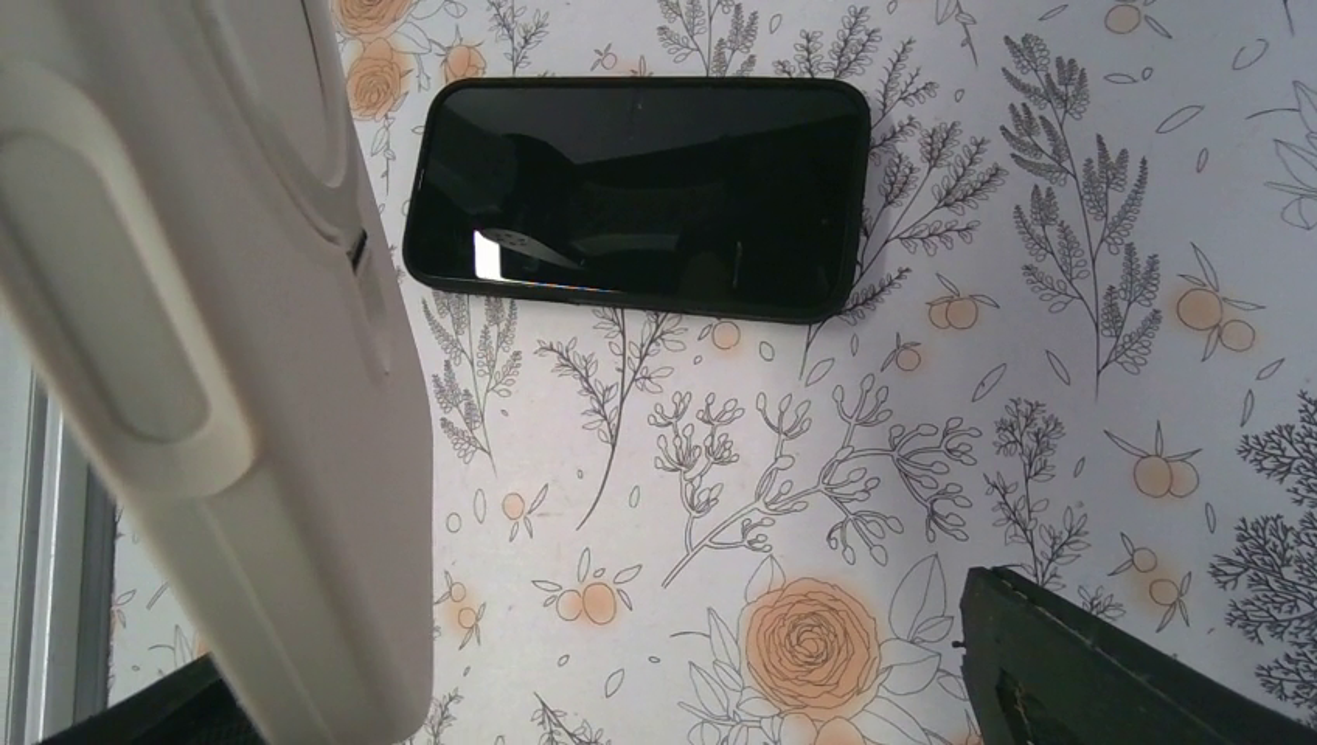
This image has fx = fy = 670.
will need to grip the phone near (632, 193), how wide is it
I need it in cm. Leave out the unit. 8
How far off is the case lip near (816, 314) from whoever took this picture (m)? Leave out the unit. 0.20
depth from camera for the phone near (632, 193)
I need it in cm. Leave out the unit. 21
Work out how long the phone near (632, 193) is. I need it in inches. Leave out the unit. 6
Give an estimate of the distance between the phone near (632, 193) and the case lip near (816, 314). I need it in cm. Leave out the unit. 7
